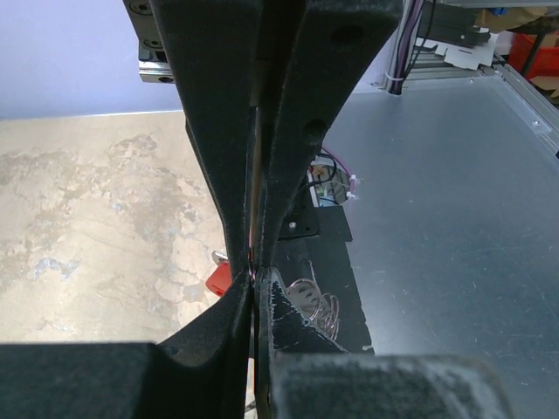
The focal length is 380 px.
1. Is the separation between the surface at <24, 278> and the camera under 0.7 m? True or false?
True.
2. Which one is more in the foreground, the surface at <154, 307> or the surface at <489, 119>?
surface at <154, 307>
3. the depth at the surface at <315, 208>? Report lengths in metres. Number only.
0.543
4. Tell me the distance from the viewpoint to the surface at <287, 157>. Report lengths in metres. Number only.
0.113
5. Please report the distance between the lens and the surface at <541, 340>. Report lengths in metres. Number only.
0.410
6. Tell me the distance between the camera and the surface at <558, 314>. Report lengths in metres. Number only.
0.431
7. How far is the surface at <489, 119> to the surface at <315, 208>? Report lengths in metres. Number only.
0.412
